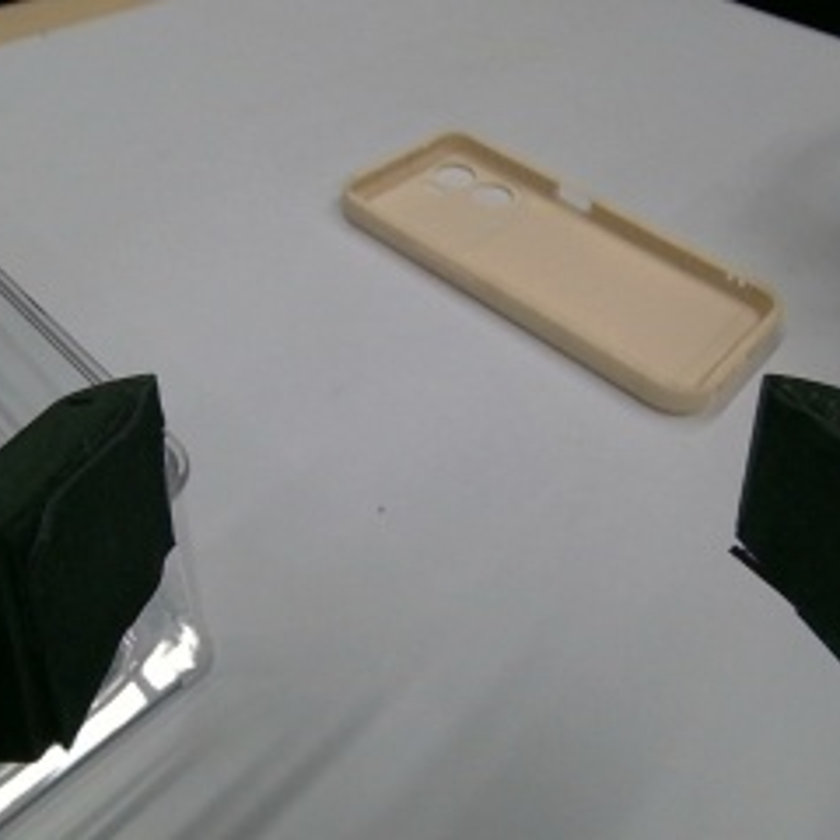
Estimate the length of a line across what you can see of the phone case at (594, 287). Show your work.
True size ≈ 17.6 cm
Endpoints: (368, 171), (751, 368)
Size in pixels = √((751 − 368)² + (368 − 171)²) = 431 px
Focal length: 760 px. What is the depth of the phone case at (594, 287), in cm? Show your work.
Distance from the camera = focal length × true size ÷ size in pixels = 760 × 17.6 ÷ 431 = 31.0 cm
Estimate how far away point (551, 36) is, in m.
0.46
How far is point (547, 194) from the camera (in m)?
0.34
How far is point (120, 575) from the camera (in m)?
0.09
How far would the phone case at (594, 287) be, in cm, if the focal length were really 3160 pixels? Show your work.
Distance from the camera = focal length × true size ÷ size in pixels = 3160 × 17.6 ÷ 431 = 129.0 cm
